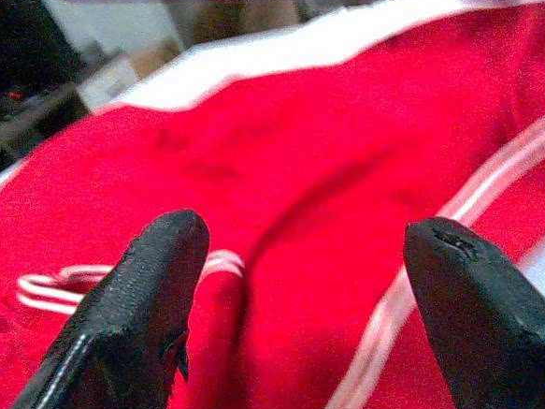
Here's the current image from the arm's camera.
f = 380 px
[request] Camera distance of pixel (466,283) in millimetres? A rough figure will do.
[reply] about 71 mm
[request] Now find how far pixel (450,357) is from pixel (129,378). [millimetres] A rough figure will do.
[reply] about 63 mm
[request] please estimate depth for pixel (351,244)
[millimetres] A rough figure will do.
[reply] about 160 mm
